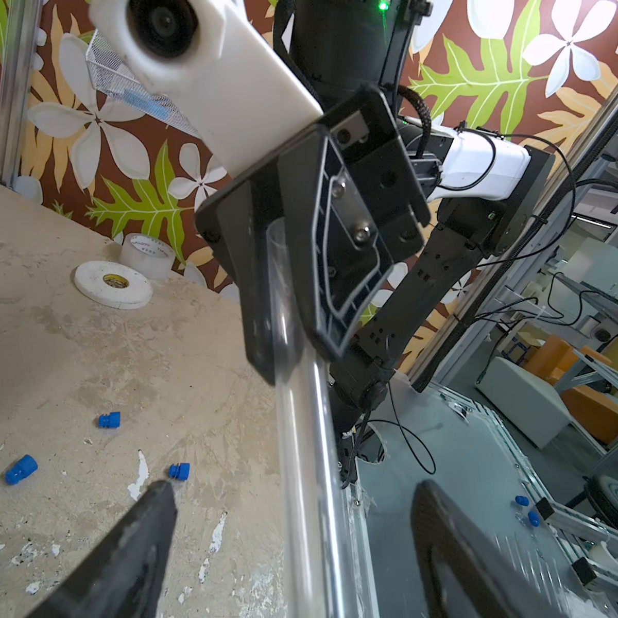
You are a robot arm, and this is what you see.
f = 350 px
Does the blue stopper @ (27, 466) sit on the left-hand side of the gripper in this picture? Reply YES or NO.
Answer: YES
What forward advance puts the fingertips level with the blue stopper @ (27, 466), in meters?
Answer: 0.152
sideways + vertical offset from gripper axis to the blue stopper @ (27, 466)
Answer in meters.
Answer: left by 0.238; down by 0.172
